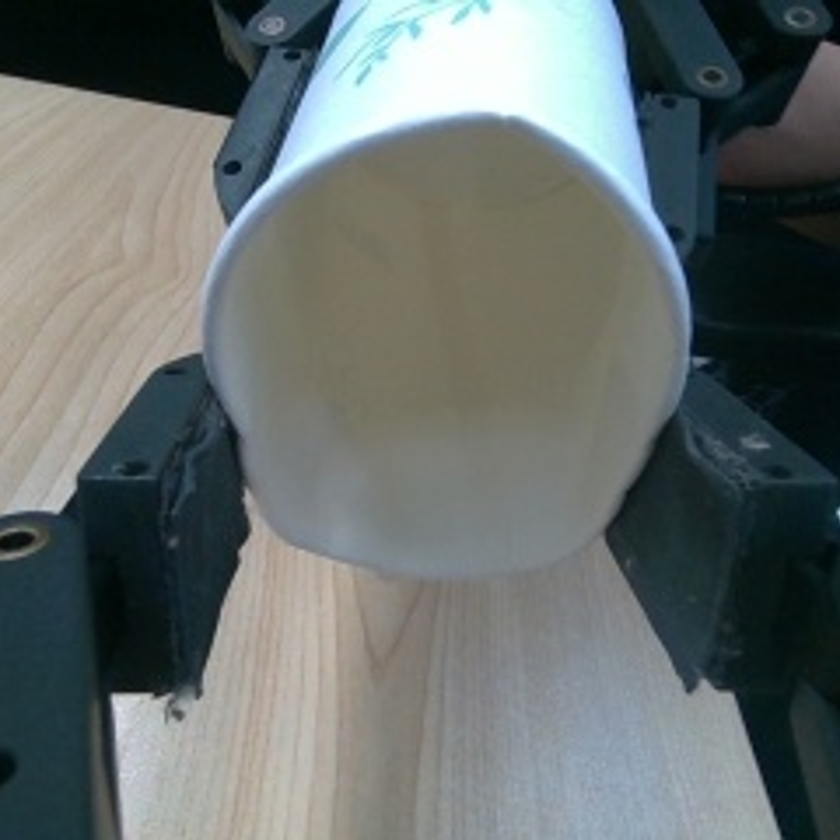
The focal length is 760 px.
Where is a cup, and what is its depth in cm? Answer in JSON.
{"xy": [446, 330], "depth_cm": 9.8}
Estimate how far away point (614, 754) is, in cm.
19.2
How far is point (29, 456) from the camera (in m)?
0.233
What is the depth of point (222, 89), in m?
0.527
